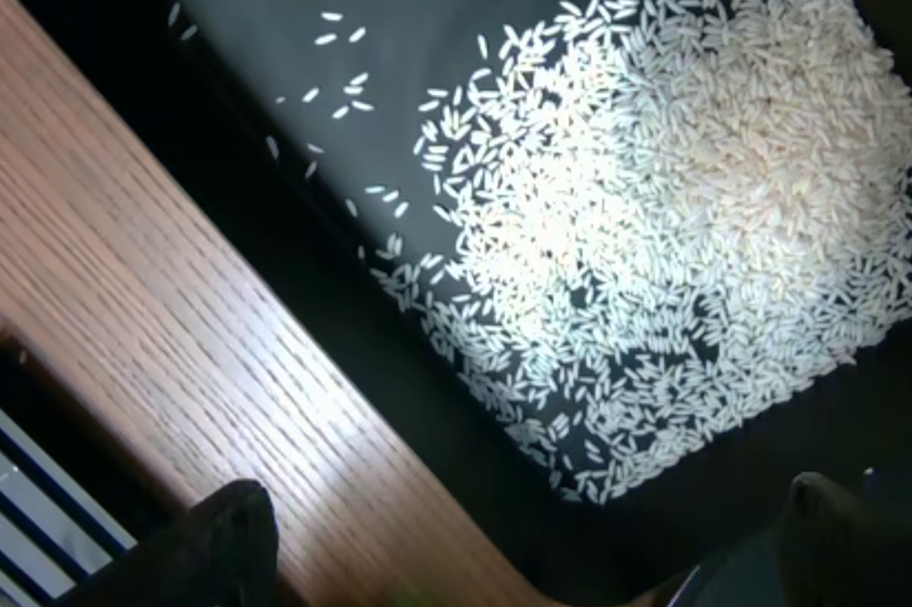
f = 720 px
(1) From fingertips to the shallow black rectangular tray near (60, 38), what's the distance?
A. 17.9 cm B. 36.2 cm
Solution: A
